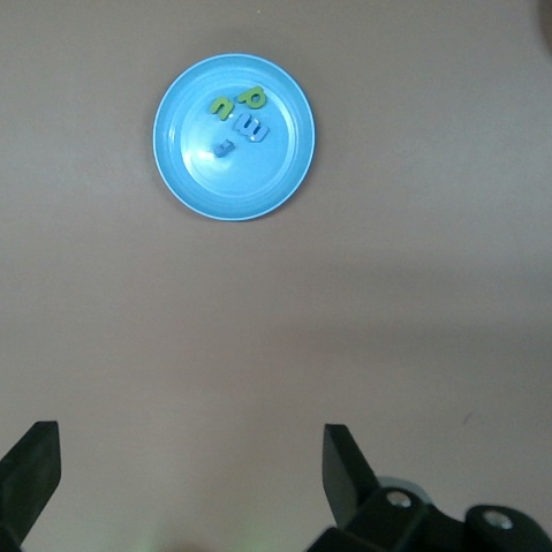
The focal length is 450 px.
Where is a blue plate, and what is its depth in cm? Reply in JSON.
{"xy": [234, 126], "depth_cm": 56.2}
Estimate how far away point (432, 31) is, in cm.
53.6
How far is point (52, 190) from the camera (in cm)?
59.8
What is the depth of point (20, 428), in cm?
66.0
